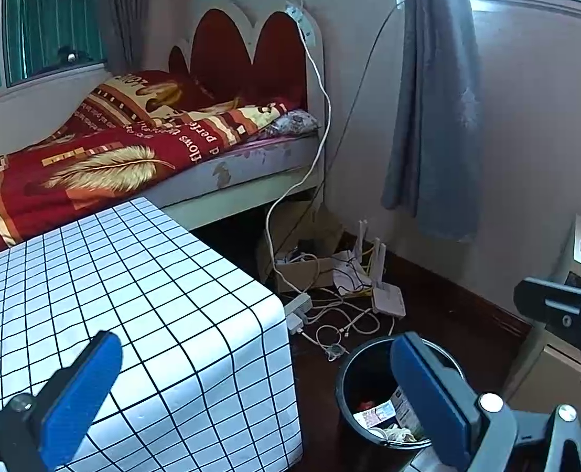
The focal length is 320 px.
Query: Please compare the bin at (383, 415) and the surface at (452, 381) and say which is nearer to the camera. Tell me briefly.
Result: Closer: the surface at (452, 381)
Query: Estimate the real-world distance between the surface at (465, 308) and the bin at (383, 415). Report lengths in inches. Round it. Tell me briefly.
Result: My estimate is 23 inches.
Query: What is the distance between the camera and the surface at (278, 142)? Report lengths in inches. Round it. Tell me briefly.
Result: I'd say 41 inches.
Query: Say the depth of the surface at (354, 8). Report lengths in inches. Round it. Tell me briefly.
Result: It's about 34 inches away.
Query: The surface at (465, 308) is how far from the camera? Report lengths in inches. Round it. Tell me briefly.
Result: I'd estimate 37 inches.
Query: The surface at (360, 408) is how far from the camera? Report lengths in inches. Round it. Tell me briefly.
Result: 24 inches or so.
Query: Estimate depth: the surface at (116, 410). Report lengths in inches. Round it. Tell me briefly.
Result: About 10 inches from the camera.
